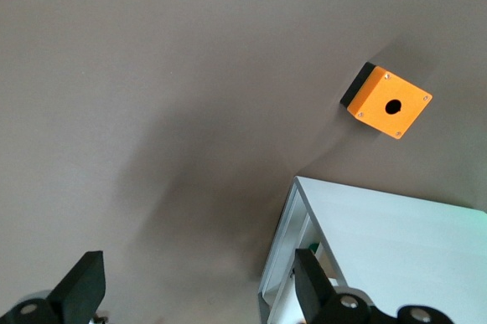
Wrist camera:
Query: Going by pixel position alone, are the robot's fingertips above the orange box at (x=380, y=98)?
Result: no
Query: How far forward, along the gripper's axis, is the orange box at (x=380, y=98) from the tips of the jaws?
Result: approx. 0.268m
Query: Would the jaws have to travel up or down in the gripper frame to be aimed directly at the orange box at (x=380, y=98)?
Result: up
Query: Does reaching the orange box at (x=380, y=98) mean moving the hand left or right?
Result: right
